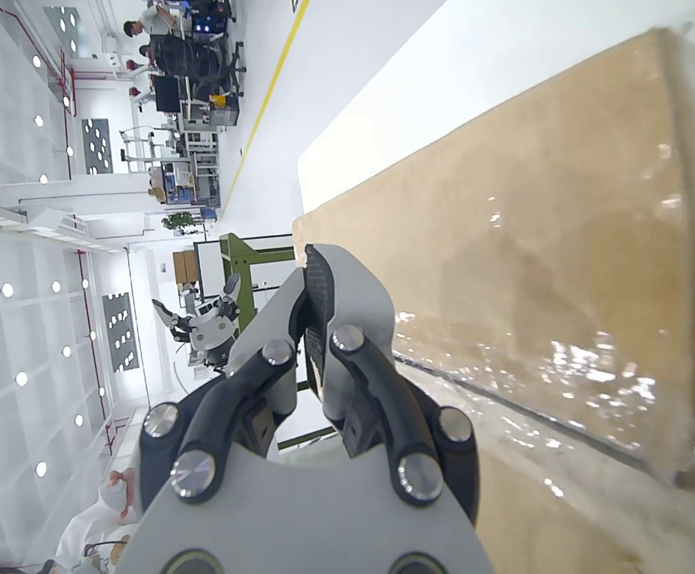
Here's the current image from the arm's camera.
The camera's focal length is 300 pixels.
- In this picture, how far from the camera is pixel (x=324, y=61)?
- around 1.69 meters
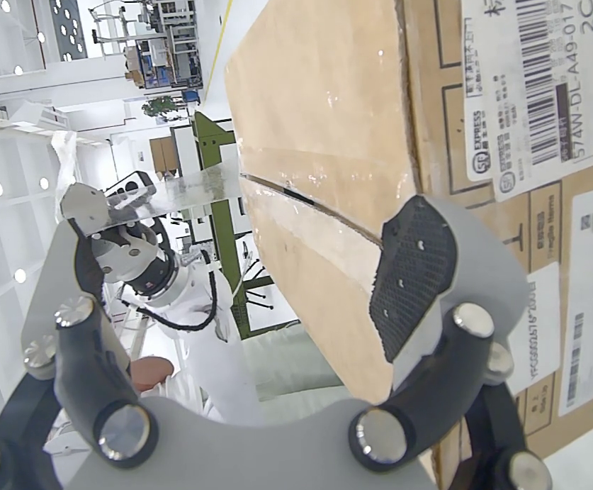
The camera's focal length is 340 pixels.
- In this picture, how far from the camera is pixel (x=100, y=132)?
- around 6.12 meters
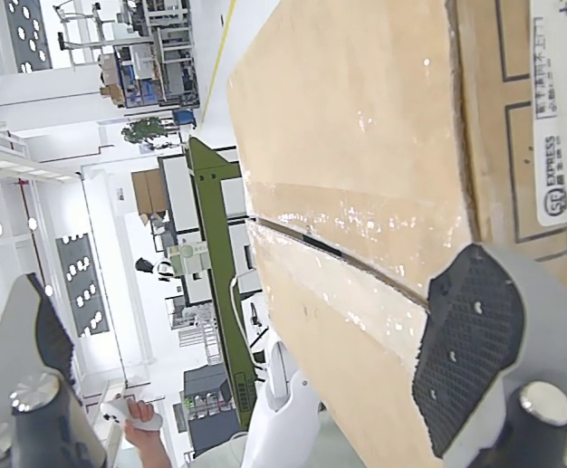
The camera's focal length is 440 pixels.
- In this picture, how far from the camera is pixel (x=123, y=162)?
- around 6.55 meters
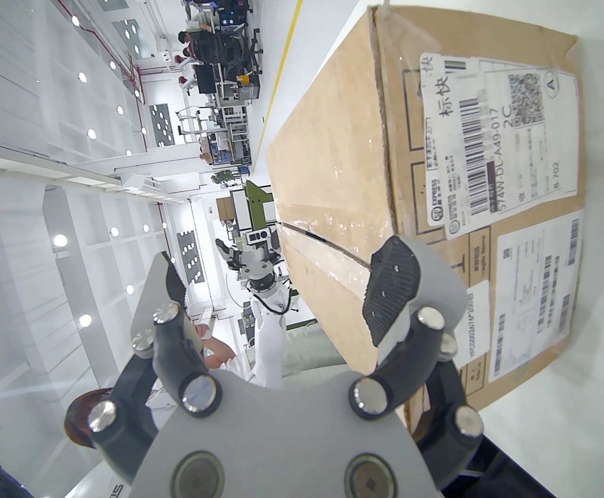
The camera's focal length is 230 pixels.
- In this picture, how far from the camera is pixel (x=475, y=169)?
- around 0.10 meters
